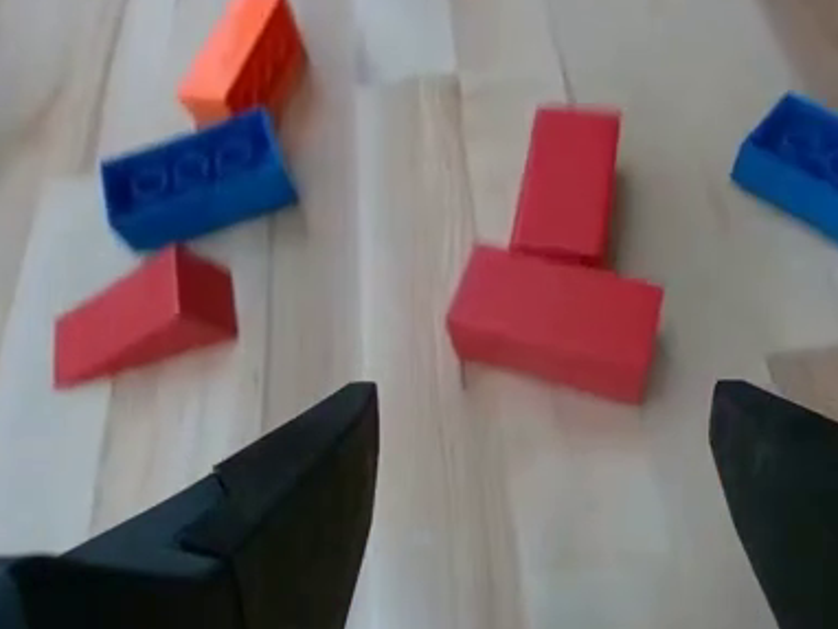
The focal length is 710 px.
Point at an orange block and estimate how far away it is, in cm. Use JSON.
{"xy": [244, 53], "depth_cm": 27.4}
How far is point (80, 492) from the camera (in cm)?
22.5
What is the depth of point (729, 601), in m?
0.20
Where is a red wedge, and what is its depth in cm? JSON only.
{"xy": [145, 316], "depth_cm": 23.3}
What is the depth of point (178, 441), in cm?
23.0
